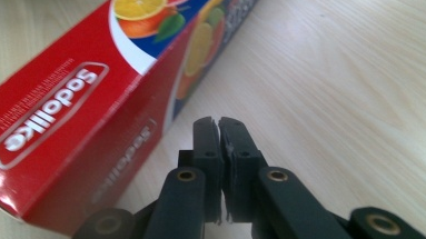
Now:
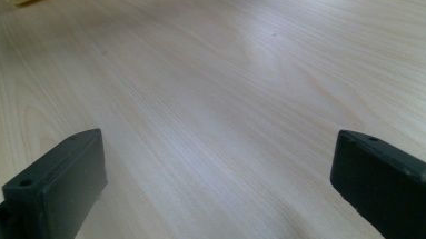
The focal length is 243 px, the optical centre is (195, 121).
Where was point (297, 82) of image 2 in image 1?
[338, 68]
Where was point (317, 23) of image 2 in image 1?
[370, 12]
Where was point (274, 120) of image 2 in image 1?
[308, 101]
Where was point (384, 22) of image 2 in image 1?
out of view
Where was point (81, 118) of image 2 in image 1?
hidden
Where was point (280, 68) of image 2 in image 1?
[323, 50]
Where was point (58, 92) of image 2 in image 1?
hidden
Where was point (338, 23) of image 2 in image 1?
[394, 15]
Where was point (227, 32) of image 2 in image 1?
[271, 4]
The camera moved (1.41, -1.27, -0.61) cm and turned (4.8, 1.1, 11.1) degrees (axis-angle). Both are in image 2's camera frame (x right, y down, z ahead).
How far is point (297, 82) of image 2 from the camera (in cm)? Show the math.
In image 1: (338, 68)
Lens distortion: small
Without the rotation = (338, 68) rotated by (-4.8, -1.1, -11.1) degrees = (319, 64)
Parallax in x = 319 - 297 = 22 px
Pixels from centre = 319 - 195 = 124 px
Depth = (focal length * move right - pixels from centre * move ahead) / parallax = (243 * 1.41 - 124 * (-0.61)) / 22 = (342.63 - (-75.64)) / 22 = 418.27 / 22 = 19.0 cm
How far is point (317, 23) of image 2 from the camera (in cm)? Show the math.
In image 1: (370, 12)
Lens distortion: small
Without the rotation = (370, 12) rotated by (-4.8, -1.1, -11.1) degrees = (336, 8)
Parallax in x = 336 - 317 = 19 px
Pixels from centre = 336 - 195 = 141 px
Depth = (focal length * move right - pixels from centre * move ahead) / parallax = (243 * 1.41 - 141 * (-0.61)) / 19 = (342.63 - (-86.01)) / 19 = 428.64 / 19 = 22.6 cm
